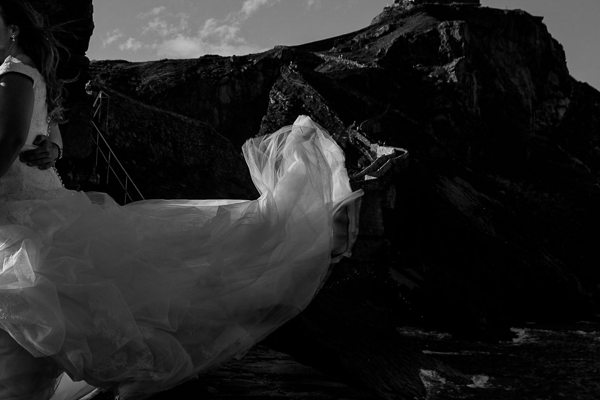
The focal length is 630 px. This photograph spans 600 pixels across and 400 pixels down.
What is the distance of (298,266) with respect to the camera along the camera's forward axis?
293 centimetres

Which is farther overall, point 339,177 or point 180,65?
point 180,65

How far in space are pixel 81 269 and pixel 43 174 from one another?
463mm

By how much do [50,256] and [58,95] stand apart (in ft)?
2.61

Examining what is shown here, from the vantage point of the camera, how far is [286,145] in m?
3.20

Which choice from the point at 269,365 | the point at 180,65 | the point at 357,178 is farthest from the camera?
the point at 180,65

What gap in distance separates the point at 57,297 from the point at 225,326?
0.77 metres

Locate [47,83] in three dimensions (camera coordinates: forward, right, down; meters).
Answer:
(2.66, -1.11, -0.51)

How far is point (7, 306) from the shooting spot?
2.28m

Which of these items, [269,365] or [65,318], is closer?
[65,318]

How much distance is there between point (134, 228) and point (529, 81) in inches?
1686

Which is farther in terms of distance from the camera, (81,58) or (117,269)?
(81,58)

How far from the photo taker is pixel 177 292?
2683mm

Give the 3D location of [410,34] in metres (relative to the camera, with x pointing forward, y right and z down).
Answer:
(33.91, 5.86, -8.83)

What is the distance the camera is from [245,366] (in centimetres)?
376

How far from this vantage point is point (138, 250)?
2.67 meters

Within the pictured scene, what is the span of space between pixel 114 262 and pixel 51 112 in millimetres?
768

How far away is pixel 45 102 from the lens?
8.61 feet

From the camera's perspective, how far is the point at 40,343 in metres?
2.30

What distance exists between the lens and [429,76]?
31046 mm

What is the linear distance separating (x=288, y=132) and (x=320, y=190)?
1.33 ft

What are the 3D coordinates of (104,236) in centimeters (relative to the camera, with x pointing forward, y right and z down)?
(261, -83, 15)

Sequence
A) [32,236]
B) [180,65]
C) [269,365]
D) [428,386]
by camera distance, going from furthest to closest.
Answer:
1. [180,65]
2. [428,386]
3. [269,365]
4. [32,236]
